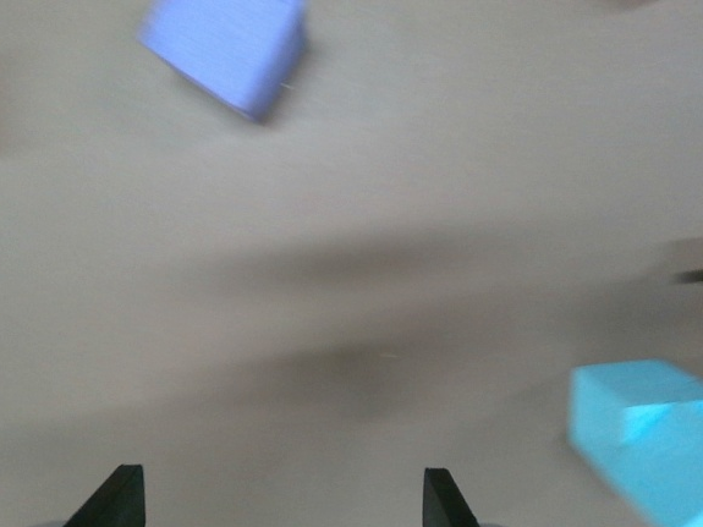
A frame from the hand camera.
In this image, is the blue block at column 236, row 48 less than 0.09 meters from the tips of the fingers? (yes/no)
Answer: No
